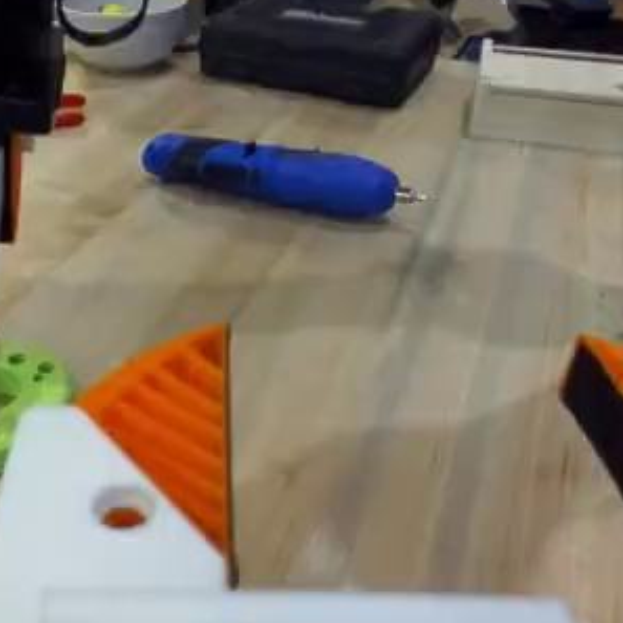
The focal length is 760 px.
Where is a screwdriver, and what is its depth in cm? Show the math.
Pixel: (275, 173)
Edges: (140, 155), (422, 198)
Size in pixels = sqrt((422 - 140)^2 + (198 - 155)^2) = 285 px
Physical size: about 22.9 cm
Distance from the camera = focal length * physical size / size in pixels = 760 * 22.9 / 285 = 61.1 cm
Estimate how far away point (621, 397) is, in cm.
17.3
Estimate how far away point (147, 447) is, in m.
0.153
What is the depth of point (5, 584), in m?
0.117
